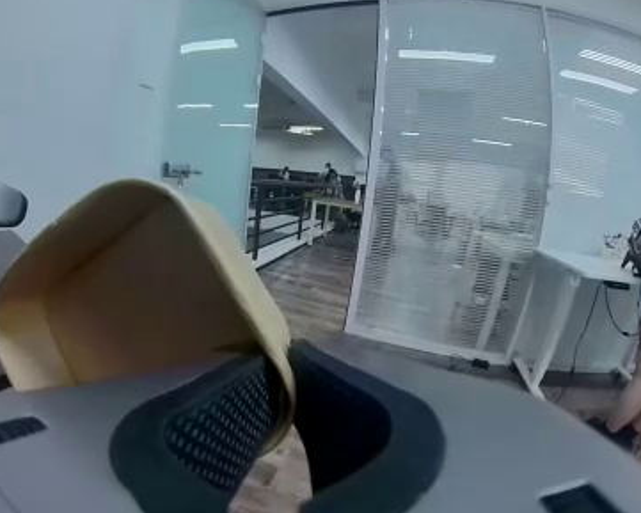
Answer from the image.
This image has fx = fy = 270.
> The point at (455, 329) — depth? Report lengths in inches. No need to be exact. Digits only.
77
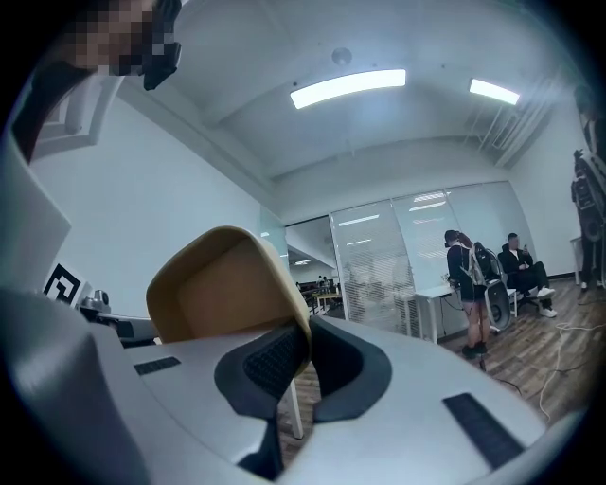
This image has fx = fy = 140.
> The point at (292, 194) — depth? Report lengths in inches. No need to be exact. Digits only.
129
